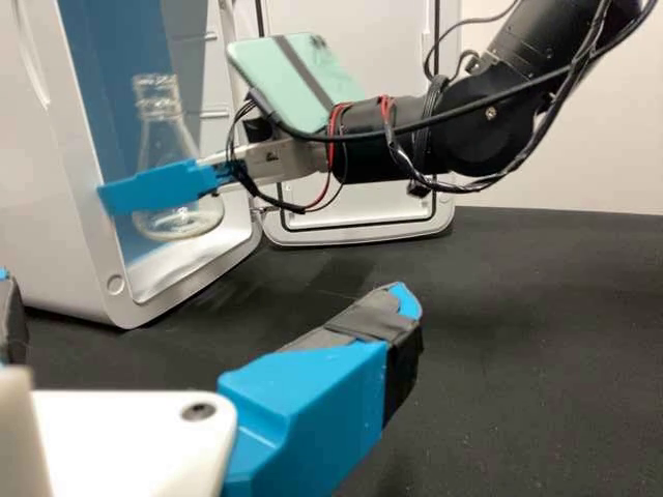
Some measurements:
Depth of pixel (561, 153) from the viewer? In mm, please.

About 693 mm from the camera.

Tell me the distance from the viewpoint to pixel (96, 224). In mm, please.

400 mm or so.

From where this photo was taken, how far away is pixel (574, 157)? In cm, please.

The camera is 68.9 cm from pixel (574, 157).

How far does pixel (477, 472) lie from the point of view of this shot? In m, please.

0.283 m, roughly.

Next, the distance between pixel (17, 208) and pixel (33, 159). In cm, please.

It comes to 6.3 cm.

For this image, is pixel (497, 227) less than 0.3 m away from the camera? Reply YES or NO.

NO

